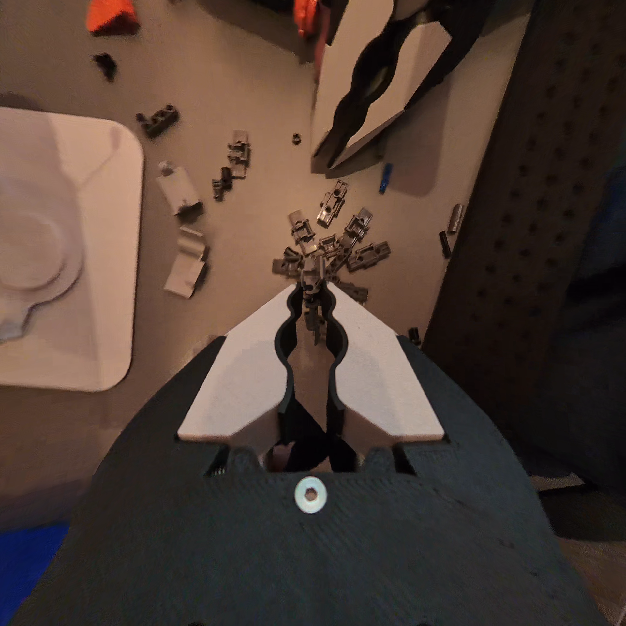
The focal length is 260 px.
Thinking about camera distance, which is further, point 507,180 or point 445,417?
point 507,180

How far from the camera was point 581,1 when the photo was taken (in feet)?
0.683

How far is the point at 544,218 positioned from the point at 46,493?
0.495 metres

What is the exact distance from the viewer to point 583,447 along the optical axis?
0.232 m

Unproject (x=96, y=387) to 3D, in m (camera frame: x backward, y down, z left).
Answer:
(-0.229, 0.065, 0.189)

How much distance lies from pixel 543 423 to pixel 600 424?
4.4cm

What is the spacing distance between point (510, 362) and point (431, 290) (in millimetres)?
88

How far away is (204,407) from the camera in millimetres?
70

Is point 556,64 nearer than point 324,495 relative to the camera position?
No

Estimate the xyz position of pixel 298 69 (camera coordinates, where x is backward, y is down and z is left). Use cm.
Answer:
(-22.3, -20.7, 1.2)

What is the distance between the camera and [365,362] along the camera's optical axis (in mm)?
84

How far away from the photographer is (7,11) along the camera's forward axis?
212mm

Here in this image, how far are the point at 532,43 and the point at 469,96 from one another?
0.183ft

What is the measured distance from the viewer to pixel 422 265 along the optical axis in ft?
0.777

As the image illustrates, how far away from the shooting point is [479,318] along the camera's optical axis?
0.725 ft

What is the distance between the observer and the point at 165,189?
0.728 feet

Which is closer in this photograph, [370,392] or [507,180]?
[370,392]

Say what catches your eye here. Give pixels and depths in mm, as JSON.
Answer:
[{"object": "tan tabletop", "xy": [237, 84], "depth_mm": 222}, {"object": "blue pin", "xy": [385, 177], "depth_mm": 227}, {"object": "dark perforated board", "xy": [542, 237], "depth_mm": 218}, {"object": "white tray", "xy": [111, 305], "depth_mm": 226}]
